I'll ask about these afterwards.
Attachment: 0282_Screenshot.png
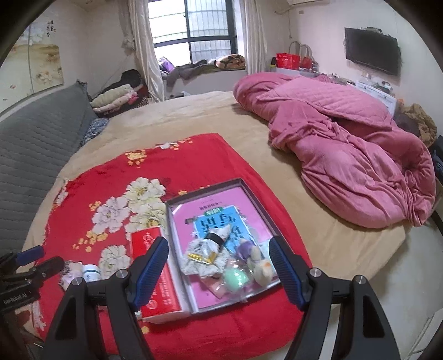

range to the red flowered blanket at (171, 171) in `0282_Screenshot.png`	59 cm
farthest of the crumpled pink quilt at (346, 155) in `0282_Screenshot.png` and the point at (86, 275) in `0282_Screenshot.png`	the crumpled pink quilt at (346, 155) in `0282_Screenshot.png`
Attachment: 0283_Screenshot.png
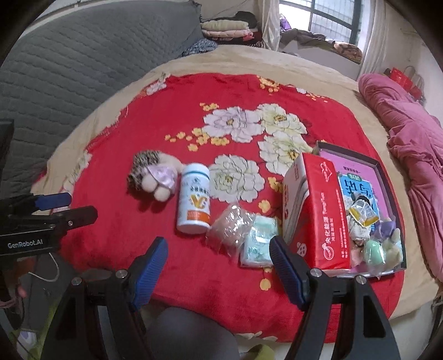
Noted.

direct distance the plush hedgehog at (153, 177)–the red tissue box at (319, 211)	24 cm
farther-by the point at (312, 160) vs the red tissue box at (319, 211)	4 cm
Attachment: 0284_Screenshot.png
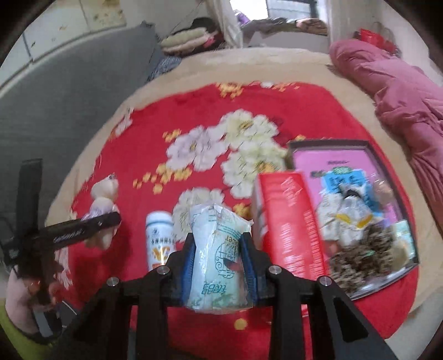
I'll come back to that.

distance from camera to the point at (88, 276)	25 cm
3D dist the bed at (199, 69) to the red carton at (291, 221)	108 cm
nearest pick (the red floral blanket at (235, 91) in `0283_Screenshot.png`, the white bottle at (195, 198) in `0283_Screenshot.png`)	the white bottle
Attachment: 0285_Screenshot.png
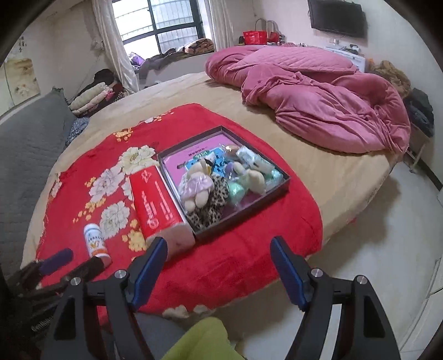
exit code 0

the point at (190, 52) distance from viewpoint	215 cm
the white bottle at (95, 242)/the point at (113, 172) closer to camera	the white bottle at (95, 242)
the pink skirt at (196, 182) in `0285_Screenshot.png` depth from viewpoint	30 cm
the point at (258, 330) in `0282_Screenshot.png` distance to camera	23 cm
